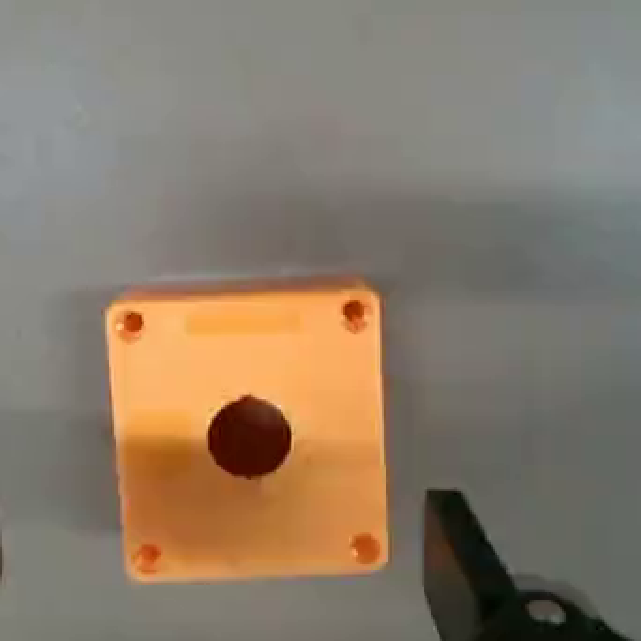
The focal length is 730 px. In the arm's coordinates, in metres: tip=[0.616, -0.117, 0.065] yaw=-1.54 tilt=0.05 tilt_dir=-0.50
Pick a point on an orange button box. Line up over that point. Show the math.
Orange button box: pixel (248, 426)
Going straight down, the gripper lands at: (222, 440)
Offset right in the picture ≈ 0.007 m
Offset up in the picture ≈ 0.002 m
Picture right, in the arm's axes = (cos(yaw), sin(yaw)) = (cos(-1.54), sin(-1.54)) = (0.031, -1.000)
Picture up, in the arm's axes = (-sin(yaw), cos(yaw)) = (1.000, 0.031)
Move = offset right · picture right + offset up · picture up = 0.007 · (0.031, -1.000) + 0.002 · (1.000, 0.031) = (0.002, -0.007) m
Target = tip + move = (0.616, -0.117) + (0.002, -0.007) = (0.618, -0.124) m
Distance to move = √(0.002² + (-0.007)²) = 0.007 m
Lined up to begin with (within 0.02 m)? 0.007 < 0.02, so yes
